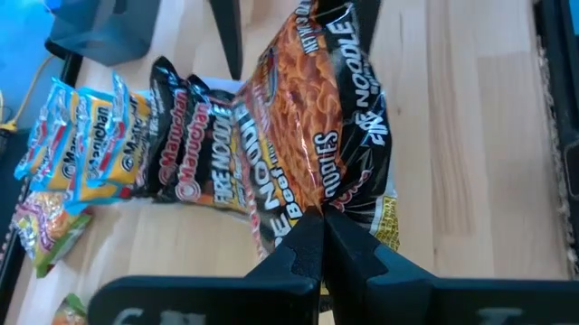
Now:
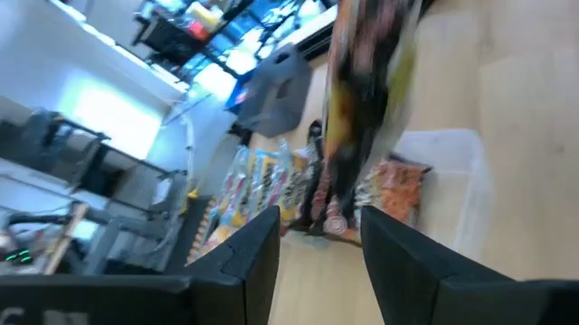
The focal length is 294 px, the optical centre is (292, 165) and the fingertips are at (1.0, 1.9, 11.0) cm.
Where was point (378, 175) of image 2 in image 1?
[236, 134]
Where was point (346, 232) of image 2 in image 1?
[200, 198]
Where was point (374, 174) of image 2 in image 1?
[231, 132]
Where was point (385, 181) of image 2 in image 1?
[247, 139]
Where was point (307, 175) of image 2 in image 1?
[151, 130]
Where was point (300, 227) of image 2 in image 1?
[145, 193]
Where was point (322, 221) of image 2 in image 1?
[173, 186]
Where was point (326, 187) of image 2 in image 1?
[175, 145]
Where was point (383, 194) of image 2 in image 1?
[242, 154]
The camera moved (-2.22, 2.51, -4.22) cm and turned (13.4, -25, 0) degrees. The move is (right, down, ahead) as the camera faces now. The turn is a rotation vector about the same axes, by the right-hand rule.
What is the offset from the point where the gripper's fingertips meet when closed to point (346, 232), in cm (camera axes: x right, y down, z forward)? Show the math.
In image 1: (200, 198)
Lens distortion: small
With the camera's turn undone = (200, 198) rotated by (-13.4, 25, 0) degrees = (331, 269)
Disparity in y = 269 − 232 = 37 px
Pixels from centre = 269 − 165 = 104 px
Depth = (focal length × move down − pixels from centre × move ahead) / disparity = (294 × 2.51 − 104 × (-4.22)) / 37 = (737.94 − (-438.88)) / 37 = 1176.82 / 37 = 31.8 cm
Right of the camera = (x − centre x) × depth / focal length = (346 − 292) × 31.8 / 294 = 5.8 cm
Down from the camera = (y − centre y) × depth / focal length = (232 − 165) × 31.8 / 294 = 7.2 cm
From the fingertips = (right, down, depth) − fingertips = (5.8, 7.2, 31.8) − (1.0, 1.9, 11.0) = (4.8, 5.3, 20.8) cm
Between the fingers? no
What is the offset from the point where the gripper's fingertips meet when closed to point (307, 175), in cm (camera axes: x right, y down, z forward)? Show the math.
In image 1: (151, 130)
Lens distortion: small
With the camera's turn undone = (151, 130) rotated by (-13.4, 25, 0) degrees = (289, 200)
Disparity in y = 200 − 175 = 25 px
Pixels from centre = 200 − 165 = 35 px
Depth = (focal length × move down − pixels from centre × move ahead) / disparity = (294 × 2.51 − 35 × (-4.22)) / 25 = (737.94 − (-147.7)) / 25 = 885.64 / 25 = 35.4 cm
Right of the camera = (x − centre x) × depth / focal length = (307 − 292) × 35.4 / 294 = 1.8 cm
Down from the camera = (y − centre y) × depth / focal length = (175 − 165) × 35.4 / 294 = 1.2 cm
From the fingertips = (right, down, depth) − fingertips = (1.8, 1.2, 35.4) − (1.0, 1.9, 11.0) = (0.8, -0.7, 24.4) cm
Between the fingers? no
